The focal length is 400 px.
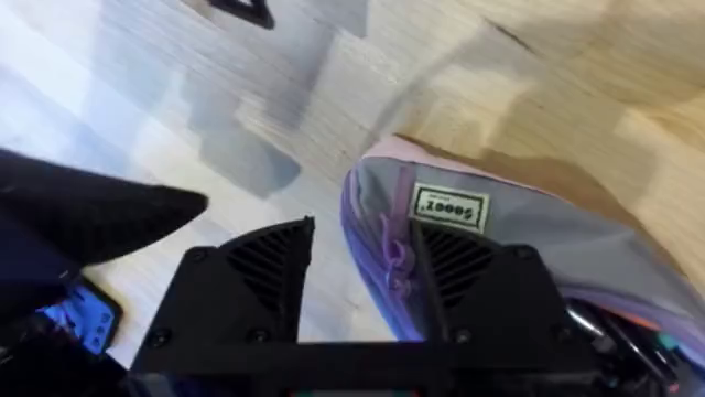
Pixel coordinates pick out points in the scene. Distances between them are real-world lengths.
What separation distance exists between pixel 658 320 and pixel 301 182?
22.8 cm

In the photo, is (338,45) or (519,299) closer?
(519,299)

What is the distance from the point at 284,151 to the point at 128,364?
1.001 feet

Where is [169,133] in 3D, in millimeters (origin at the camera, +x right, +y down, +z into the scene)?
(-149, -46, 318)

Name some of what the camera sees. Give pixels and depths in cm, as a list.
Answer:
- small white label (451, 207): 22.3 cm

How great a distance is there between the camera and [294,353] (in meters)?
0.099

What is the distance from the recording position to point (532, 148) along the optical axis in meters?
0.235

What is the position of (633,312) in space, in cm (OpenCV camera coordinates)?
(14.9, 6.5, 21.7)

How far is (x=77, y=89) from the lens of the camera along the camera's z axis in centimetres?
33.6

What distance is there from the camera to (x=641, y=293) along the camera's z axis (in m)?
0.214

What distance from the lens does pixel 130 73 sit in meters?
0.313

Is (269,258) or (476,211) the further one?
(476,211)

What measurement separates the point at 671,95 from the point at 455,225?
0.128 metres

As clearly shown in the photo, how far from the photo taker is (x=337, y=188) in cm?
28.4

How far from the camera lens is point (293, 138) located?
0.930ft

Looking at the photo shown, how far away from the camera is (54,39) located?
328 mm

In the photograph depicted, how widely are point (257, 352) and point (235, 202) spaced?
230 millimetres

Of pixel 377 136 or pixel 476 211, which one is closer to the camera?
pixel 476 211
